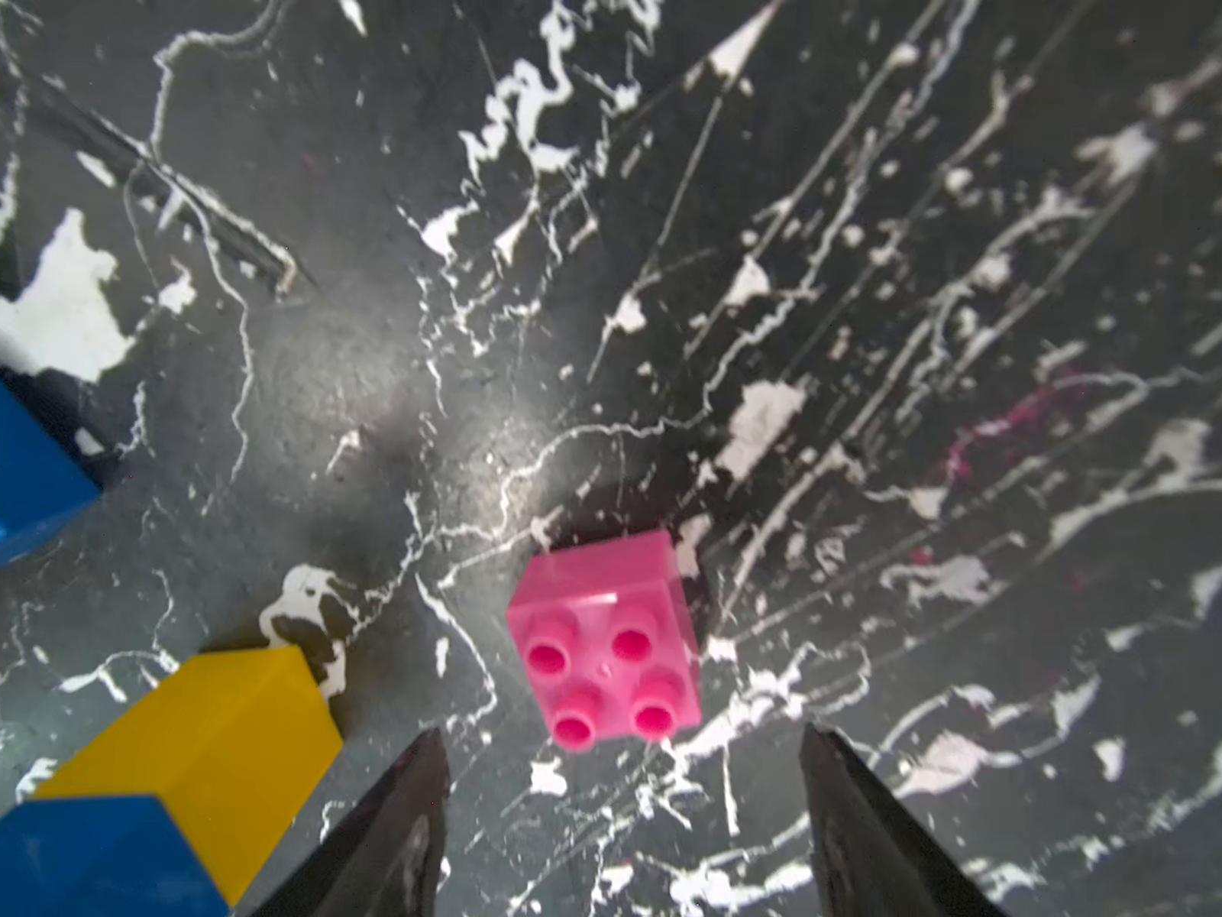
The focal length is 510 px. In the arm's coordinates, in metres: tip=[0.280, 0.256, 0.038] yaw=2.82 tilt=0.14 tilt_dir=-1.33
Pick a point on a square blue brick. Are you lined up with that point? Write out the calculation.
Square blue brick: at (72, 857)
Where the gripper would land: (635, 740)
Offset right in the picture ≈ -0.092 m
Offset up in the picture ≈ -0.008 m
Picture right, in the arm's axes = (cos(yaw), sin(yaw)) = (cos(2.82), sin(2.82)) = (-0.949, 0.316)
Picture up, in the arm's axes = (-sin(yaw), cos(yaw)) = (-0.316, -0.949)
Move = offset right × picture right + offset up × picture up = -0.092 × (-0.949, 0.316) + (-0.008) × (-0.316, -0.949) = (0.090, -0.021) m
New position = tip + move = (0.280, 0.256) + (0.090, -0.021) = (0.370, 0.235) m
Distance to move = √(0.090² + (-0.021)²) = 0.092 m
Lined up (within 0.02 m)? 0.092 ≥ 0.02, so no
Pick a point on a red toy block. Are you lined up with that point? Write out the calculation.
Red toy block: at (597, 609)
Where the gripper would land: (635, 740)
Offset right in the picture ≈ -0.007 m
Offset up in the picture ≈ 0.025 m
Picture right, in the arm's axes = (cos(yaw), sin(yaw)) = (cos(2.82), sin(2.82)) = (-0.949, 0.316)
Picture up, in the arm's axes = (-sin(yaw), cos(yaw)) = (-0.316, -0.949)
Move = offset right × picture right + offset up × picture up = -0.007 × (-0.949, 0.316) + 0.025 × (-0.316, -0.949) = (-0.001, -0.026) m
New position = tip + move = (0.280, 0.256) + (-0.001, -0.026) = (0.279, 0.230) m
Distance to move = √((-0.001)² + (-0.026)²) = 0.026 m
Lined up (within 0.02 m)? 0.026 ≥ 0.02, so no
